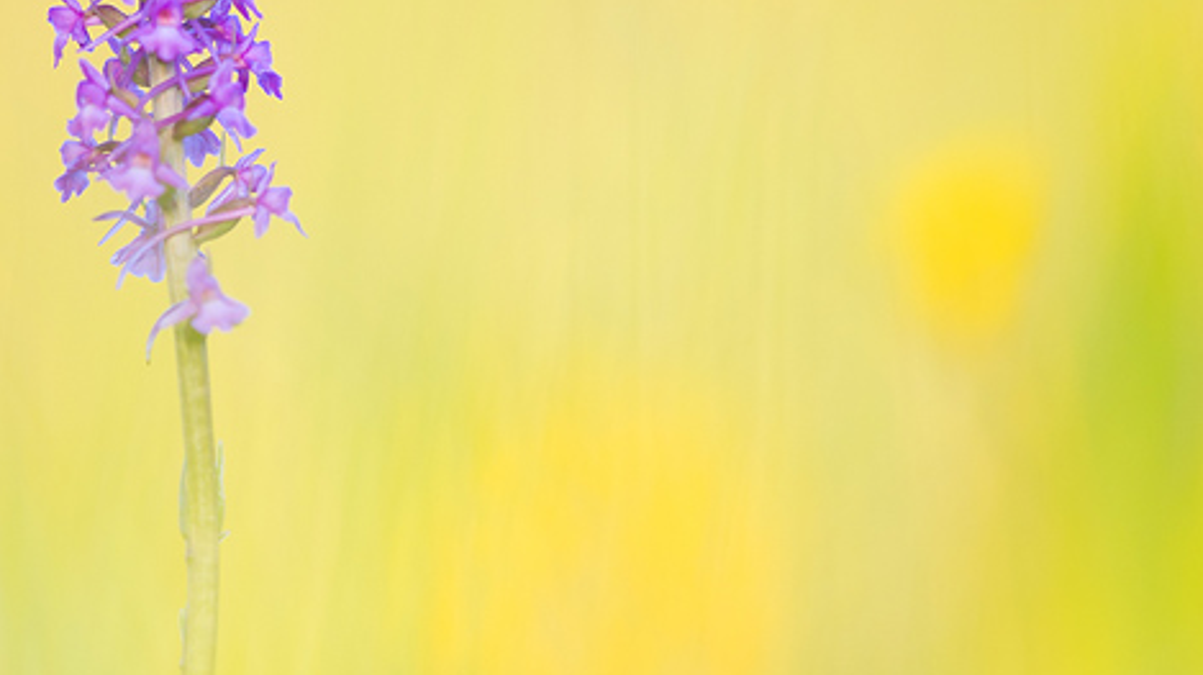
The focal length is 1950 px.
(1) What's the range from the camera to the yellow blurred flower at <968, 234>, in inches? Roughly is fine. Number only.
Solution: 8
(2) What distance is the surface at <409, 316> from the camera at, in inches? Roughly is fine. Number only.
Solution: 7
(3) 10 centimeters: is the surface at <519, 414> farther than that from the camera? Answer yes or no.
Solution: yes
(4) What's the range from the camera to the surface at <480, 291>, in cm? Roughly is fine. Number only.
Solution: 19
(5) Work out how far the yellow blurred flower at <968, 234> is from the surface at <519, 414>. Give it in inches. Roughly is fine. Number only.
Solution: 2
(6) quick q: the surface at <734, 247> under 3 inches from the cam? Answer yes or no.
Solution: no
